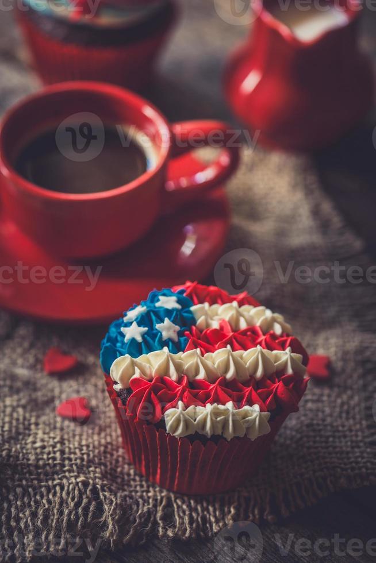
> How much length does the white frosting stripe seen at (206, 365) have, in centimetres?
6.6
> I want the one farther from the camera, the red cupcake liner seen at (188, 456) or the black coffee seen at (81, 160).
black coffee
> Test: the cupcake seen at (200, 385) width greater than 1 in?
yes
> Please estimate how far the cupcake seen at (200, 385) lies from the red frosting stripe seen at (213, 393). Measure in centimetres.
0.6
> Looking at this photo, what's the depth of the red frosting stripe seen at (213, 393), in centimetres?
35.9
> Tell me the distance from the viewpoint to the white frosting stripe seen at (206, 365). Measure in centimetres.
36.4
